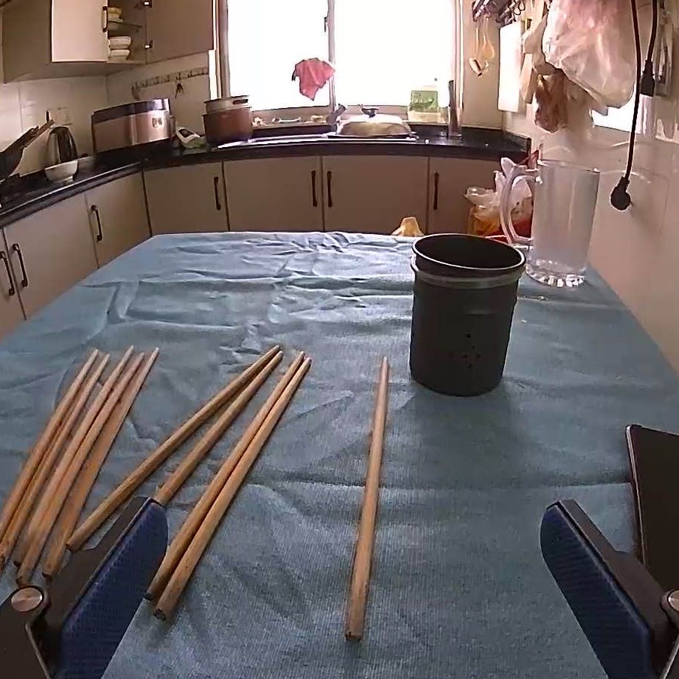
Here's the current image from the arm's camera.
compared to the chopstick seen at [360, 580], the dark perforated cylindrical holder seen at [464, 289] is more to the right in this shot.
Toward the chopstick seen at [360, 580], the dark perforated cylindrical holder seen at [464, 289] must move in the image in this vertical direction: down.
